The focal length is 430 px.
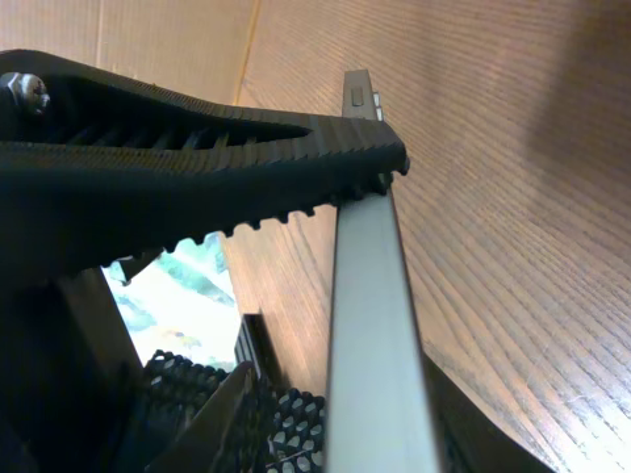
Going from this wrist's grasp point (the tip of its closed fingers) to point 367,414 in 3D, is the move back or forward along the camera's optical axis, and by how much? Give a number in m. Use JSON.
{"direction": "back", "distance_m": 0.046}

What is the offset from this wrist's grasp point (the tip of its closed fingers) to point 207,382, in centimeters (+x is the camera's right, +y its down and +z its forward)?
(-3.2, 1.0, 3.4)

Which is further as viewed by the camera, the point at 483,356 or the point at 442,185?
the point at 442,185

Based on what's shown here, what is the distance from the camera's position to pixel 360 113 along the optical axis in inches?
4.12

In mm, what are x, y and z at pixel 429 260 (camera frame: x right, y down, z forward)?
(66, 14, 249)

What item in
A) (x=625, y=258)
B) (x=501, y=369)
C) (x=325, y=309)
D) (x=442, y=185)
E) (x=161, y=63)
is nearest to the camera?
(x=625, y=258)

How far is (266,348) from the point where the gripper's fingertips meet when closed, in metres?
0.401

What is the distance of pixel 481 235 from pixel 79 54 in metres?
0.662

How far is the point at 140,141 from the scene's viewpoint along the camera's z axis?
7.2 cm

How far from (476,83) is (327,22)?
23.9cm

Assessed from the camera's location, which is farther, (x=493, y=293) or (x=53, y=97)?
(x=493, y=293)

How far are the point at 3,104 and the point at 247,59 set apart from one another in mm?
692

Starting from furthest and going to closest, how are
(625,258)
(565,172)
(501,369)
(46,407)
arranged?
(501,369) > (565,172) > (625,258) > (46,407)

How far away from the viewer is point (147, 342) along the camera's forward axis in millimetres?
998

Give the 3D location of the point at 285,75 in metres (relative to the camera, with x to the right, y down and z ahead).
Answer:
(-0.036, -0.194, 0.514)

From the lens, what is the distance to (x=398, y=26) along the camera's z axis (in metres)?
0.299

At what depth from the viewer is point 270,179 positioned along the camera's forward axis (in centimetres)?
5.3

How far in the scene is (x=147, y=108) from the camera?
0.070m

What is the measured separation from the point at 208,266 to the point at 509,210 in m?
0.798

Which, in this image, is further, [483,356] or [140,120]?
[483,356]

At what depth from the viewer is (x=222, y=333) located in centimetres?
105.0

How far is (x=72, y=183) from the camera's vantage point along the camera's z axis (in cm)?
4.5

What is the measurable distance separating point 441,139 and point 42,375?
0.223 meters

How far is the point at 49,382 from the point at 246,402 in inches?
1.71

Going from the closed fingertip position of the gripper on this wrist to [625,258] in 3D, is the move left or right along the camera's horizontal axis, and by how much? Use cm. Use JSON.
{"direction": "right", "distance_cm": 11.2}

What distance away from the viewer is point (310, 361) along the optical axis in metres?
0.384

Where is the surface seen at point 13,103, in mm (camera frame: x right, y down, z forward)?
(-47, -21, 66)
